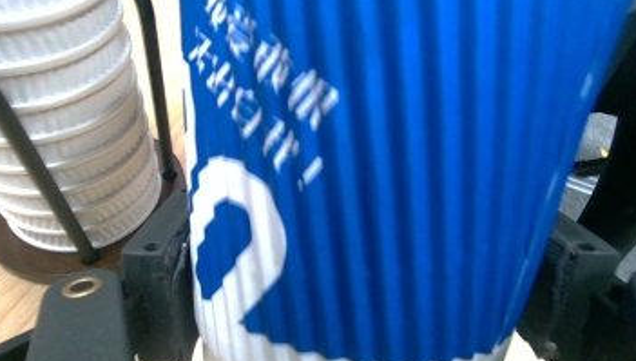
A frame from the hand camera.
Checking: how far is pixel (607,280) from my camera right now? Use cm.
7.0
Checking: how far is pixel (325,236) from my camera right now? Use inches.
2.0
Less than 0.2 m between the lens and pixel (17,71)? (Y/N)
Y.
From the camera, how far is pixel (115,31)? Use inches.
5.6
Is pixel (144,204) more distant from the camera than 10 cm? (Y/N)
Y.
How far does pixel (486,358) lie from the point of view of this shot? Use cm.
6.2
